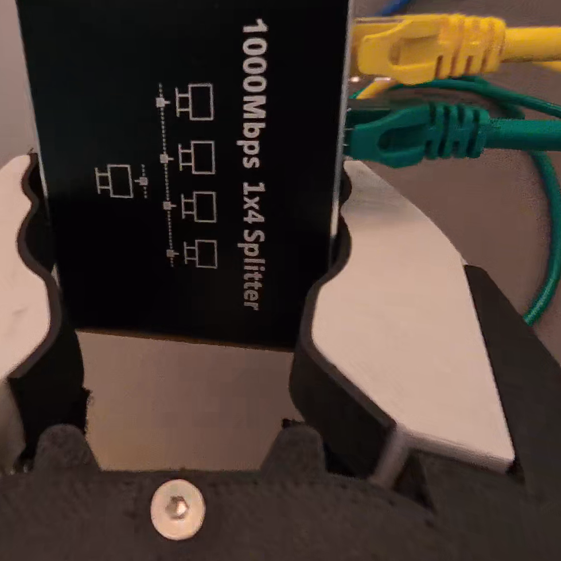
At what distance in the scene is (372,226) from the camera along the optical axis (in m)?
0.102

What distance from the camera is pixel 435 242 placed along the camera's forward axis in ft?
0.330

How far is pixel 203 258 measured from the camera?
0.324 ft

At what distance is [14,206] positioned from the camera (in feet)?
0.302

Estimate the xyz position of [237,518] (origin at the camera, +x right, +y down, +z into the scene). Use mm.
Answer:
(-5, 24, 55)

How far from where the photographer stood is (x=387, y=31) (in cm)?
8.0

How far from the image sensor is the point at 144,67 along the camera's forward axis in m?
0.077

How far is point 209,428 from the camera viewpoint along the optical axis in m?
0.278

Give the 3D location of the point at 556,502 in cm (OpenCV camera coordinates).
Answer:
(3.0, 2.4, 6.7)

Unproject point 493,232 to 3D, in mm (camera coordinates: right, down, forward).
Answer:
(113, -31, 280)

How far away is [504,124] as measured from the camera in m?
0.096

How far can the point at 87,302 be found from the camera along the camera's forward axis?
4.13 inches
